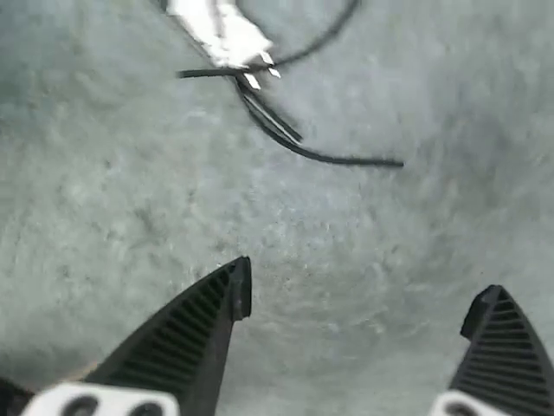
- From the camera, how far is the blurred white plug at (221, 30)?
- roughly 0.208 metres
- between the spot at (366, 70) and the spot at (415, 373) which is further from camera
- the spot at (415, 373)
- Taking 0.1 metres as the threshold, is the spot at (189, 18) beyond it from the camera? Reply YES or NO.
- YES
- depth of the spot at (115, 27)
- roughly 0.205 metres
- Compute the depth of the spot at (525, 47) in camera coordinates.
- roughly 0.232 metres
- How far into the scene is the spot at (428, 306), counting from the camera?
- roughly 0.267 metres
